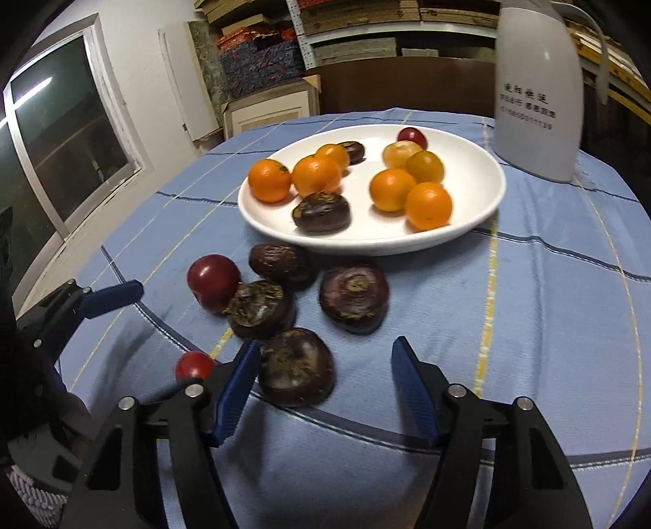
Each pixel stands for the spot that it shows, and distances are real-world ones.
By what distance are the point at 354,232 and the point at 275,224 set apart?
7.0 centimetres

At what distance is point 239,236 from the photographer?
0.774 ft

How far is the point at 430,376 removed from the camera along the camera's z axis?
0.081m

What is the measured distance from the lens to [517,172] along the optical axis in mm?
229

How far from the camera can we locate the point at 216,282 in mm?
153

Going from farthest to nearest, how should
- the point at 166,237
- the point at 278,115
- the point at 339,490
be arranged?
the point at 278,115 > the point at 166,237 > the point at 339,490

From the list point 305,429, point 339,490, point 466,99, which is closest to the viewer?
point 339,490

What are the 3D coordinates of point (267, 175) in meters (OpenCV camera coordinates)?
(-0.057, -0.095, 0.217)

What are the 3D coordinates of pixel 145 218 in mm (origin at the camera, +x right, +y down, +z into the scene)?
(-335, -108, 361)

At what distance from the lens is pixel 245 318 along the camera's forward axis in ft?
0.451

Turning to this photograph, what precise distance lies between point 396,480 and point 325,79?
4.230ft

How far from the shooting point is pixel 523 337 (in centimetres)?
11.1

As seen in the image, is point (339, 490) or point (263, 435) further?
point (263, 435)

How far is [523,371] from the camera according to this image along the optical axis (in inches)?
3.87

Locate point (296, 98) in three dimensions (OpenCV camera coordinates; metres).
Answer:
(-0.150, -0.860, 0.974)

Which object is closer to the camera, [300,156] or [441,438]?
[441,438]

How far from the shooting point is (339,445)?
3.98 inches

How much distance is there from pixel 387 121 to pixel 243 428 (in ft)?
1.676

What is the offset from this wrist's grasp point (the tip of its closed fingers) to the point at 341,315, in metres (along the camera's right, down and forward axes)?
(0.006, -0.016, 0.003)

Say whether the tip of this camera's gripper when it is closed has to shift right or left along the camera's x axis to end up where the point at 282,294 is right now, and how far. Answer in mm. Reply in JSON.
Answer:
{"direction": "left", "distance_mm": 28}

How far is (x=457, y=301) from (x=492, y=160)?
15.5 cm

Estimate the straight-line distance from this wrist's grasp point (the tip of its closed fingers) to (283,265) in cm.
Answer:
5.5

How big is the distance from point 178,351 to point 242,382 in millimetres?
103

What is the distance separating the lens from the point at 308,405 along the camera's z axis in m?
0.118

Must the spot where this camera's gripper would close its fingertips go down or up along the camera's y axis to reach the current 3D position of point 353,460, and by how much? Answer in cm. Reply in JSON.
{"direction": "down", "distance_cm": 5.0}

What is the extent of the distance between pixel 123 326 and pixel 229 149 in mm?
469
